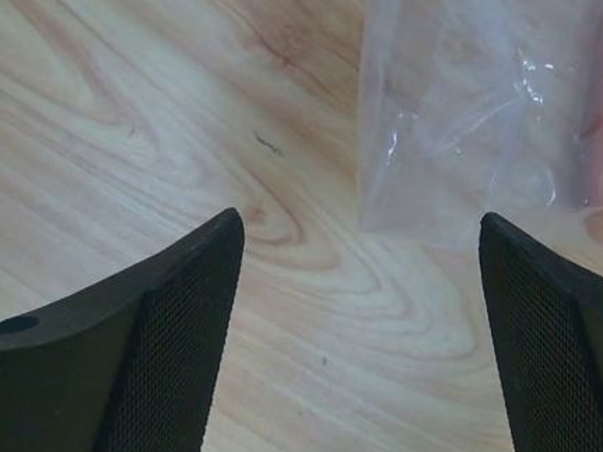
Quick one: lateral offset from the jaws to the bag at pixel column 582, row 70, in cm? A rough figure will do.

Roughly 9 centimeters to the right.

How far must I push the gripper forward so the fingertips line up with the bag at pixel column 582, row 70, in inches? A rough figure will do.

Estimated 3 inches.

